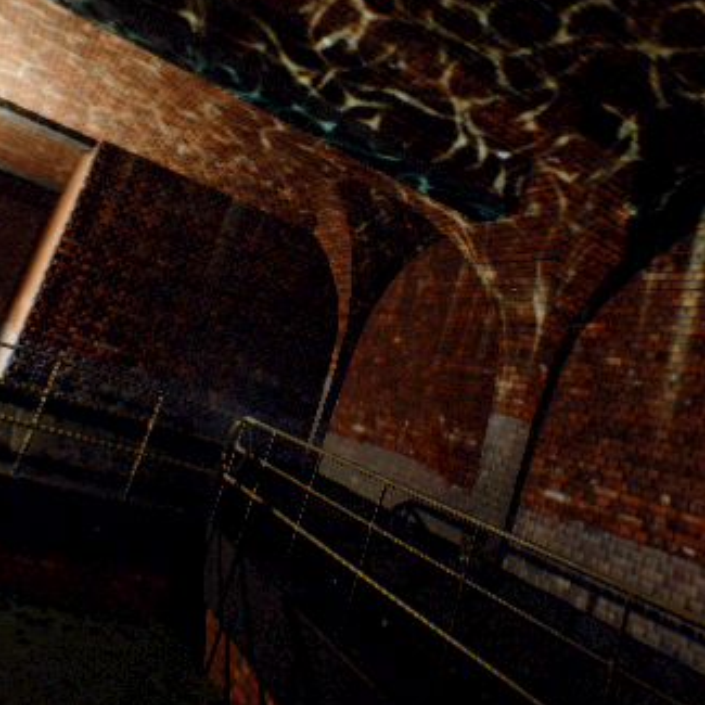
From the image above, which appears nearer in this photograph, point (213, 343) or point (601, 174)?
point (601, 174)

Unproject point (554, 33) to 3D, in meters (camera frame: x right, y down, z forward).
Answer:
(1.48, -2.35, 4.81)

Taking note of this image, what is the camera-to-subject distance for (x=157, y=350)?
10.7 m

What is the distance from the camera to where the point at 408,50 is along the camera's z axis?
549cm

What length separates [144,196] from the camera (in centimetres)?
1043

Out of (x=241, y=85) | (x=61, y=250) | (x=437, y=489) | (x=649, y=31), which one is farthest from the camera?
(x=61, y=250)

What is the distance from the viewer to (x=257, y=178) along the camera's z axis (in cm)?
1033

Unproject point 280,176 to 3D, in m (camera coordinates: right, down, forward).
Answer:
(-1.07, -2.65, 10.08)

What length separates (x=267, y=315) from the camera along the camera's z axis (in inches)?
453

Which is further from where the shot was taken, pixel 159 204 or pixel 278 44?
pixel 159 204

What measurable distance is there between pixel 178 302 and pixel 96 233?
1602 millimetres

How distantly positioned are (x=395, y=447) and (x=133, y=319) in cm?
435

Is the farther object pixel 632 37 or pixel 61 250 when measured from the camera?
pixel 61 250

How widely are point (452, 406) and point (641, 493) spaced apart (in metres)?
3.09

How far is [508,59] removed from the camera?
530 cm

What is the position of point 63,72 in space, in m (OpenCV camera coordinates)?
(-3.72, -3.63, 8.58)

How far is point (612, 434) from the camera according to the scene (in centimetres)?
694

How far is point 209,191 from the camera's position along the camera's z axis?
10.9m

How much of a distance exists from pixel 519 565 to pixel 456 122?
455 centimetres

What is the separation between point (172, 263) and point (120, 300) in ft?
3.13

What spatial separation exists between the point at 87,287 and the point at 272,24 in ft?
19.4

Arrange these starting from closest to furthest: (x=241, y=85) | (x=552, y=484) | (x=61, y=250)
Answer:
(x=241, y=85), (x=552, y=484), (x=61, y=250)

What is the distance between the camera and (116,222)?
1027 centimetres
